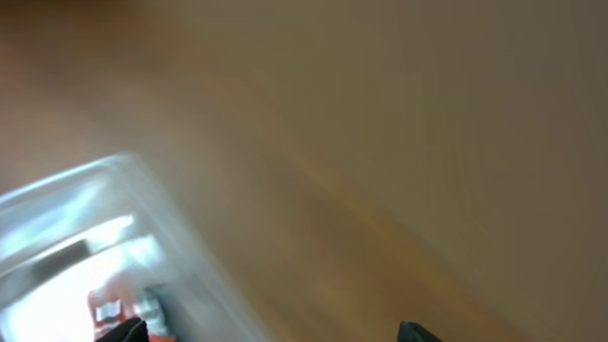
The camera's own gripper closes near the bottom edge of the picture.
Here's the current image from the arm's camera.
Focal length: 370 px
Q: How far does the hand need to go straight ahead to be even with the container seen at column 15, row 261 in centimeters? Answer in JSON.
A: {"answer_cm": 26.6}
Q: L/R offset to the container from the tips in centimeters? Answer in JSON. Use signs: + is right.
A: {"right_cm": -28.6}
